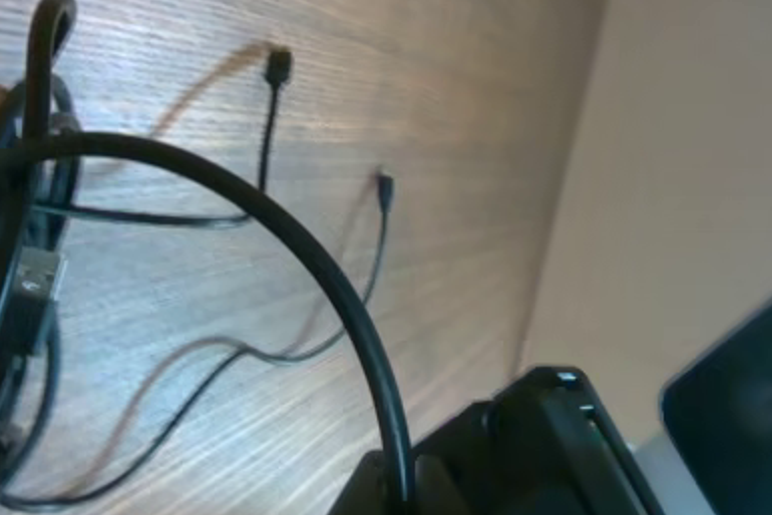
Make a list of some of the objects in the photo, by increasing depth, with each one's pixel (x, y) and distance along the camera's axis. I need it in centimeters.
- black cable: [53, 351], 21.3 cm
- black cable: [277, 71], 27.7 cm

